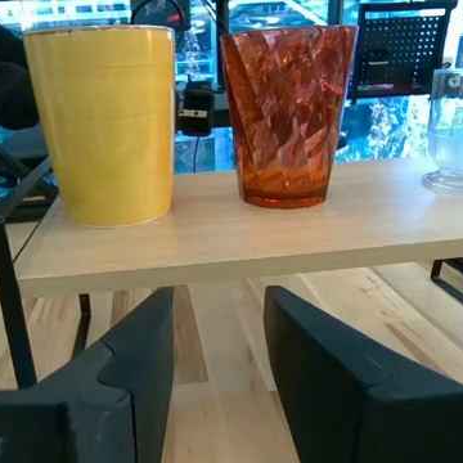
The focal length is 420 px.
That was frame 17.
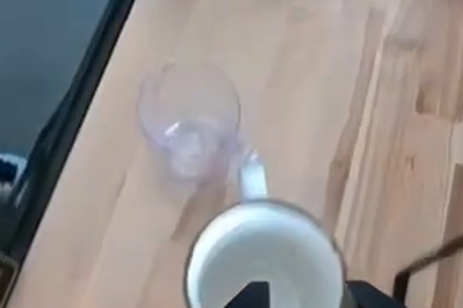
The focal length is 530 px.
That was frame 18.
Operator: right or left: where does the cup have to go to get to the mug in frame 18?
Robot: Right.
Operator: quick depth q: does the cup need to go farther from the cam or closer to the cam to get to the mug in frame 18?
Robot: Closer.
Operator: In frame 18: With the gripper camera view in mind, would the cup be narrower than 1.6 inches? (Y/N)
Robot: N.
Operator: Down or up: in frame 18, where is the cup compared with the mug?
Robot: Up.
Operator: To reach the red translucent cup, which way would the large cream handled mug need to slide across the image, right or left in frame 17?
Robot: Right.
